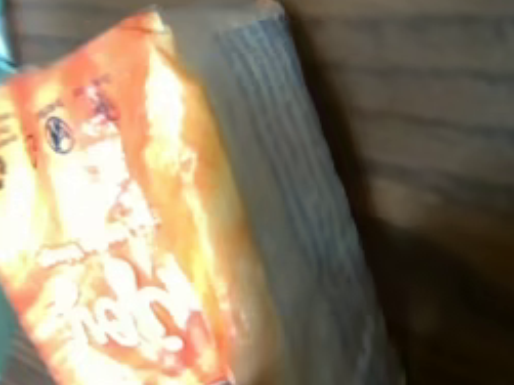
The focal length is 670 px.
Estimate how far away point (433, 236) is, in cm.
9.2
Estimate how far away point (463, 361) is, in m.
0.10
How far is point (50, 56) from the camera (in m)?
0.12
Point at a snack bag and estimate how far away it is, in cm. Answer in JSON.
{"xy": [138, 160], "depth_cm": 7.6}
